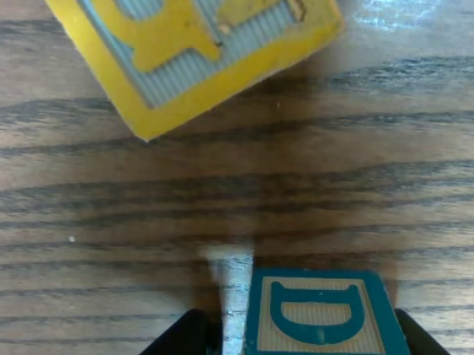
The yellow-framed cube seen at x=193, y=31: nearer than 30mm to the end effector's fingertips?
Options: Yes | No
No
